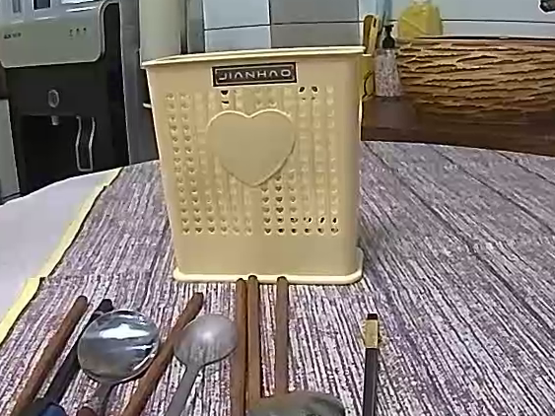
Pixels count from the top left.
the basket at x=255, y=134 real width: 13 centimeters
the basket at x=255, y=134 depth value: 38 centimeters
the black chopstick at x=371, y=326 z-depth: 34 centimeters
